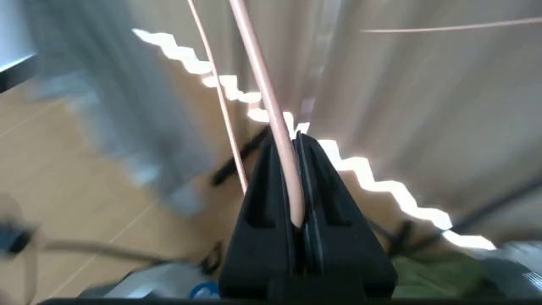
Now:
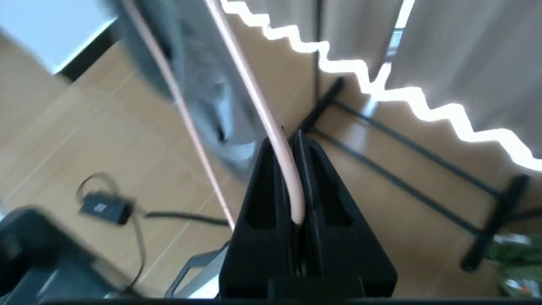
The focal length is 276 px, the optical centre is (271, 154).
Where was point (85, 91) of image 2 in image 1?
[6, 107]
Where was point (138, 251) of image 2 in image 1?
[26, 286]
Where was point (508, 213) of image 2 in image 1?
[397, 254]
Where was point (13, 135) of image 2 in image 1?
out of view
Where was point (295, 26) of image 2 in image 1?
[233, 76]
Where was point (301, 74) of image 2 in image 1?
[234, 119]
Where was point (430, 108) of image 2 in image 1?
[342, 158]
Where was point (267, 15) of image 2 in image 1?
[209, 63]
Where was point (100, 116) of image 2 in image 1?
[17, 134]
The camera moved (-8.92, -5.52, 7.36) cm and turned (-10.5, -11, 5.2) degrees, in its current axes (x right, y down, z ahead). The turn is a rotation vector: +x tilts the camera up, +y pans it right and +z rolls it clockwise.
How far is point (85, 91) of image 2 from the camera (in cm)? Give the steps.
In image 1: (6, 107)
Lens distortion: too large to triangulate
Depth: about 142.8 cm
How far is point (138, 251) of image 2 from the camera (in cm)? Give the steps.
In image 1: (26, 286)
Lens distortion: too large to triangulate
Depth: about 112.7 cm
